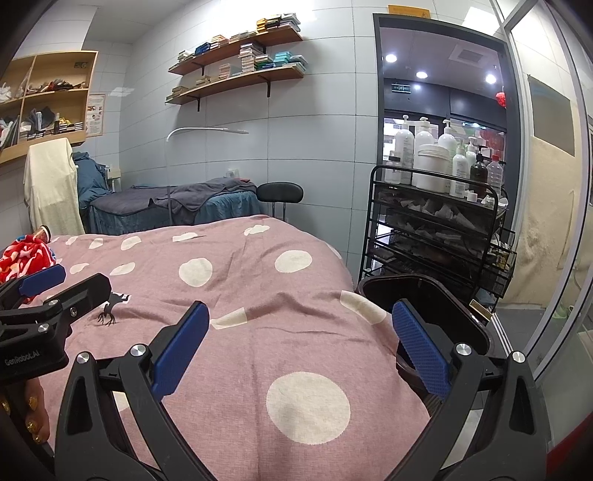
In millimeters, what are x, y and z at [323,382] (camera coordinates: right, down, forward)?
(20, 124, 169)

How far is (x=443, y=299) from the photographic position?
16.31 inches

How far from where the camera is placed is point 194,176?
176.2 cm

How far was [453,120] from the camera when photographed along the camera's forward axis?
315.3 centimetres

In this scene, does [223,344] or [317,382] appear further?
[223,344]

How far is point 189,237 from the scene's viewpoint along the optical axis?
52.8cm

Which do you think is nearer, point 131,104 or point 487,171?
point 487,171

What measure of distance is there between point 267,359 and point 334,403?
7.4 centimetres

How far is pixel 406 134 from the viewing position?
2.418ft

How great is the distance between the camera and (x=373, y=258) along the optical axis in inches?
33.88

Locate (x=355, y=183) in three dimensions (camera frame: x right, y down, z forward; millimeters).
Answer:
(336, -340, 1342)

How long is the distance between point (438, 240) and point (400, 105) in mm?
4038

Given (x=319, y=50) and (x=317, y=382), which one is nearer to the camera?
(x=317, y=382)

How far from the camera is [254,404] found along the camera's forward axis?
0.140 meters

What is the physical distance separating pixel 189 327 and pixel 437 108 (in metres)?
4.763

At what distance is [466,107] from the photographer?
2928mm

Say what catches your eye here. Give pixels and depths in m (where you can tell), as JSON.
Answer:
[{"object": "dark brown plastic bin", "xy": [426, 296], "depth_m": 0.468}, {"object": "small black spiky scrap", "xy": [108, 316]}]

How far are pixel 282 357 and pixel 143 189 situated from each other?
7.461ft
